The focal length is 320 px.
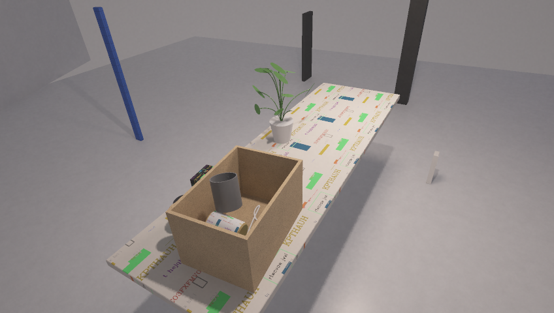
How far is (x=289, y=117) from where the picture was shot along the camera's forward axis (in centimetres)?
158.5

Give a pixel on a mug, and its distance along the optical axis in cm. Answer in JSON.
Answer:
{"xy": [226, 192], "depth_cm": 91.5}

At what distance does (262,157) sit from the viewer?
1126 mm

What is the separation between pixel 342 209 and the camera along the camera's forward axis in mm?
2157

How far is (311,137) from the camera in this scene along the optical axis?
5.339 ft

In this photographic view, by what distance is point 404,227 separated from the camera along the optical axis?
6.554 feet

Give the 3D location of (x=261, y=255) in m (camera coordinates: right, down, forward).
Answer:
(-0.043, 0.279, 0.897)

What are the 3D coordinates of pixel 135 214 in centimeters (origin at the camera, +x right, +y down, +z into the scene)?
(-97.8, 40.4, 219.6)

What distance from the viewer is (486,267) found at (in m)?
1.733

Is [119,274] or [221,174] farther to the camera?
[119,274]

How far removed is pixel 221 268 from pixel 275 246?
0.584 feet

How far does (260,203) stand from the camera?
3.997 ft

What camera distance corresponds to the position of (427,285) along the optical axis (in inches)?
65.32

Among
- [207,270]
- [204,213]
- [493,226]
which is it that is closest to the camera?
[207,270]

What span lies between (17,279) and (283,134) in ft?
5.616

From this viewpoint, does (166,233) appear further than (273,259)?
Yes

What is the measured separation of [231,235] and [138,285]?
1.232m

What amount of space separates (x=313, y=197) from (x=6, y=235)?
2.123m
